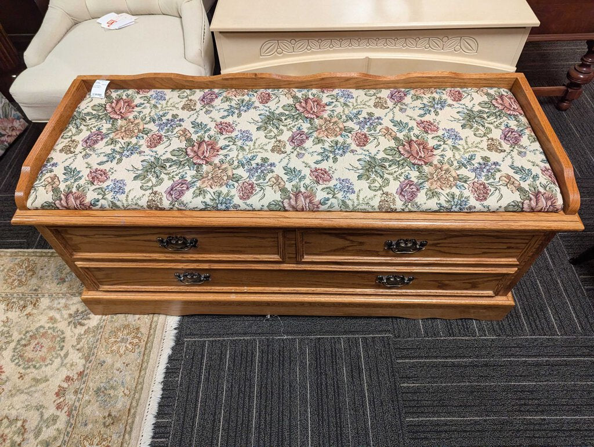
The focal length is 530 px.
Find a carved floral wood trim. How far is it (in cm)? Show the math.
Location: (370, 43)
Endpoints: (260, 48), (477, 43)
Size in the image = √((477 - 260)² + (48 - 43)²) = 217 px
Real size ≈ 59.8 cm
Depth = focal length × real size / size in the image = 530 × 59.8 / 217 = 146.1 cm
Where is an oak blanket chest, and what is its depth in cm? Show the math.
Location: (299, 193)
Endpoints: (17, 193), (578, 193)
Size in the image = 578 - 17 = 561 px
Real size ≈ 119.8 cm
Depth = focal length × real size / size in the image = 530 × 119.8 / 561 = 113.2 cm
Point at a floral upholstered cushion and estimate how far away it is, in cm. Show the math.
Location: (299, 152)
Endpoints: (50, 155), (542, 152)
Size in the image = √((542 - 50)² + (155 - 152)²) = 492 px
Real size ≈ 102.6 cm
Depth = focal length × real size / size in the image = 530 × 102.6 / 492 = 110.5 cm
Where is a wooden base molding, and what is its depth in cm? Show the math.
Location: (303, 239)
Endpoints: (13, 222), (582, 226)
Size in the image = √((582 - 13)² + (226 - 222)²) = 569 px
Real size ≈ 126.3 cm
Depth = focal length × real size / size in the image = 530 × 126.3 / 569 = 117.6 cm
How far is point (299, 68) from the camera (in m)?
1.52
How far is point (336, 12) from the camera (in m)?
1.45
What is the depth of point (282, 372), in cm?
129.5
